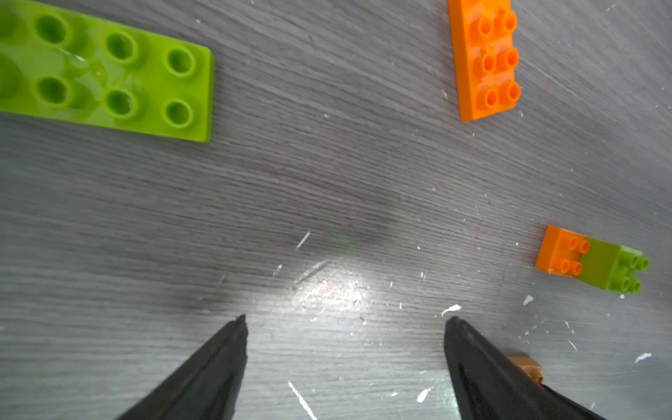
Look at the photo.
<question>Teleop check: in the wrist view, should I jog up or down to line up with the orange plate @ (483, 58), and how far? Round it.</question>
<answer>Up 10 centimeters.</answer>
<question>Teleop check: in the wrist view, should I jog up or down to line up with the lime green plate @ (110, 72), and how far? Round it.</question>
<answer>Up 9 centimeters.</answer>
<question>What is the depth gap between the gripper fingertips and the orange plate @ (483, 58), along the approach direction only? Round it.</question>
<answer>Around 7 centimeters.</answer>
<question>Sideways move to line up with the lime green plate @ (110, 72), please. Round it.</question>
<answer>Left 7 centimeters.</answer>
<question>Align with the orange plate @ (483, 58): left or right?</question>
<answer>Right.</answer>
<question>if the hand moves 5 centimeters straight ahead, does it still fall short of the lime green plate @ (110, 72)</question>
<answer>Nope.</answer>
